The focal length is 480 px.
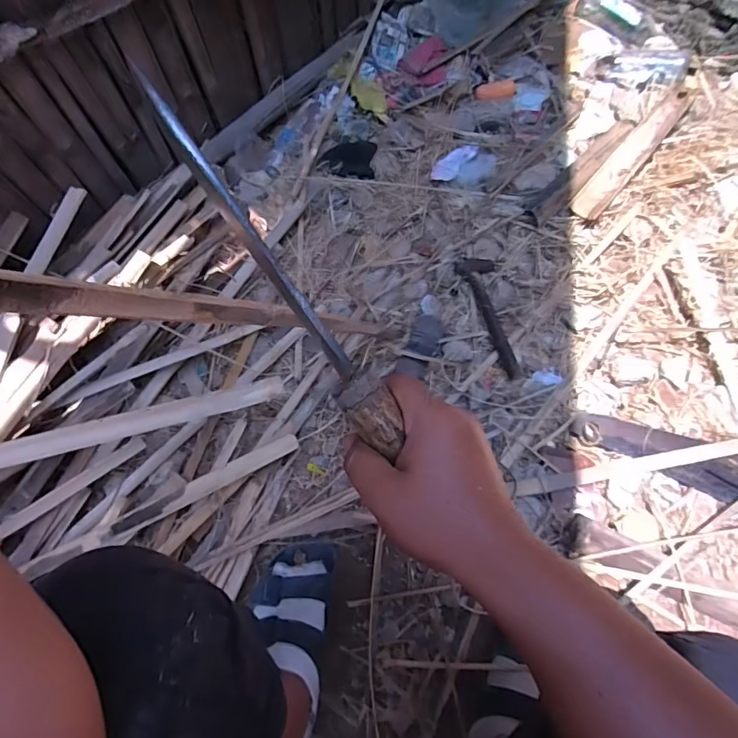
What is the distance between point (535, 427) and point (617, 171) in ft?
1.762

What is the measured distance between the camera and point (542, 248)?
0.869 meters

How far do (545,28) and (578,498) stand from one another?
102.8 centimetres

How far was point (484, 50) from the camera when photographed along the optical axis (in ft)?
3.447

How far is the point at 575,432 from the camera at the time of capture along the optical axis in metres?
0.732

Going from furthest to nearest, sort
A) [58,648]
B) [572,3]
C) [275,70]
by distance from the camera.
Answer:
[572,3] → [275,70] → [58,648]

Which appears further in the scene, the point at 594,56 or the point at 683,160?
the point at 594,56

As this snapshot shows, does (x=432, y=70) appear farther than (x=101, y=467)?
Yes

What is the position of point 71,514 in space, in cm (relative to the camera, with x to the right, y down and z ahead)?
(-42.5, 20.8, 68.7)

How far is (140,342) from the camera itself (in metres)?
0.706

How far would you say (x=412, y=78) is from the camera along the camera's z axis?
104.7cm

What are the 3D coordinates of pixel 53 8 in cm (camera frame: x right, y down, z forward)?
(-40.1, -45.9, 61.2)

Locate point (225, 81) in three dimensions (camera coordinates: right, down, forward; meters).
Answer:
(-0.266, -0.535, 0.896)

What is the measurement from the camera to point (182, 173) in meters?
0.849

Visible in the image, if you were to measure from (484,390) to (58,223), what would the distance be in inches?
27.66

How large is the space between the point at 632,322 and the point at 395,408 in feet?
2.241

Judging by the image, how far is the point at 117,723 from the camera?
0.283 metres

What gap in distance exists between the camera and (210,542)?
2.267ft

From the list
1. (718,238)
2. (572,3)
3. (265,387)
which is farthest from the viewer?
(572,3)

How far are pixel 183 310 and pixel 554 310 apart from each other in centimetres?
68.0

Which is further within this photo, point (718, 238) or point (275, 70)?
point (275, 70)

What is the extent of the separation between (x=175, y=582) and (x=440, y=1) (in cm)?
125.4

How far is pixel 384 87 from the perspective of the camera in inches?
40.97
